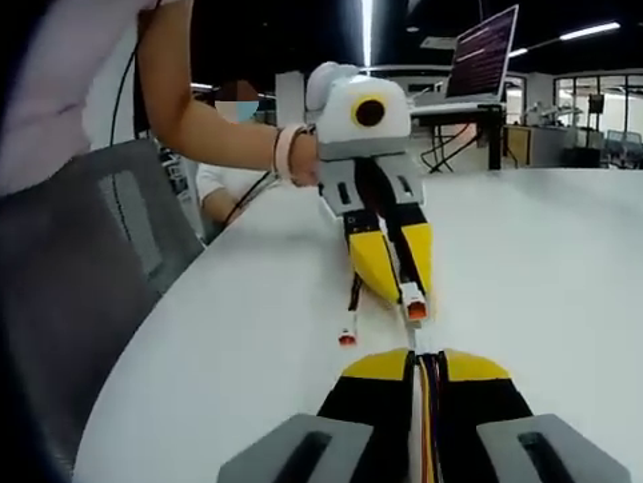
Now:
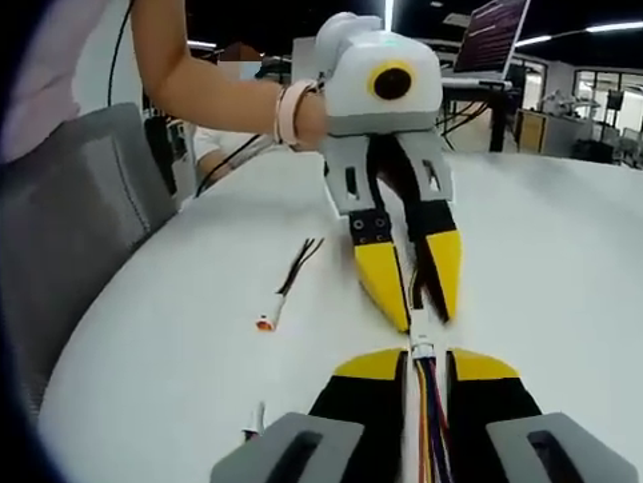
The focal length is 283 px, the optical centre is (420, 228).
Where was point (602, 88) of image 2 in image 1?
[582, 94]
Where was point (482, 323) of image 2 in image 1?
[530, 308]
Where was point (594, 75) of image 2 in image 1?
[572, 81]
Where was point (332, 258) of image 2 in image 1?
hidden
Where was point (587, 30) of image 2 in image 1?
[561, 38]
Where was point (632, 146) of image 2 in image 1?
[618, 146]
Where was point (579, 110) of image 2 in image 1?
[562, 118]
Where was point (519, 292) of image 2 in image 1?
[552, 282]
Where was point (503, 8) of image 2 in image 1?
[490, 32]
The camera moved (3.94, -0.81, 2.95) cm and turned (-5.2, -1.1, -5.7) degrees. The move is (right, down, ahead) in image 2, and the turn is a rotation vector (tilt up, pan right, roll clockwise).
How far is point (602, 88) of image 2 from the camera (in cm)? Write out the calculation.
In image 1: (582, 94)
Lens distortion: too large to triangulate
Depth: about 455.2 cm
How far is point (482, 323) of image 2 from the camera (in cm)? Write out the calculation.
In image 1: (530, 308)
Lens distortion: too large to triangulate
Depth: about 15.3 cm
